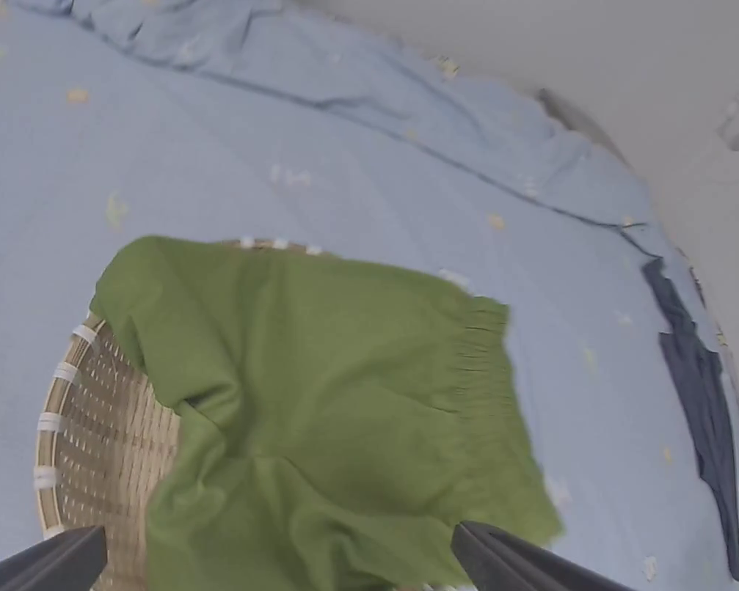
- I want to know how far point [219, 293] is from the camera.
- 210 millimetres.
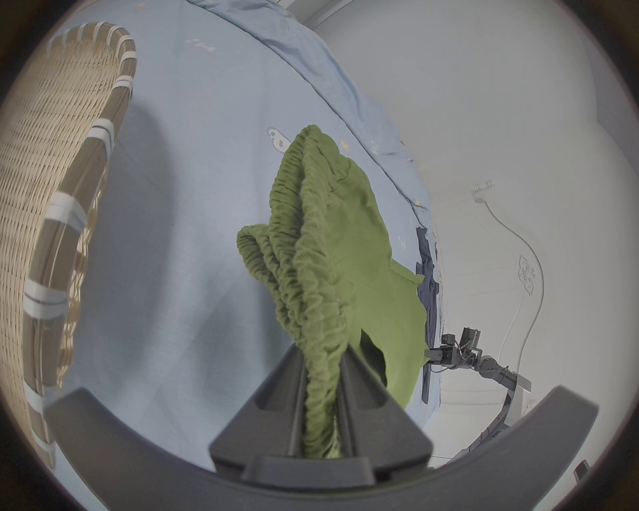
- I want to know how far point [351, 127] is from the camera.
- 386 millimetres.
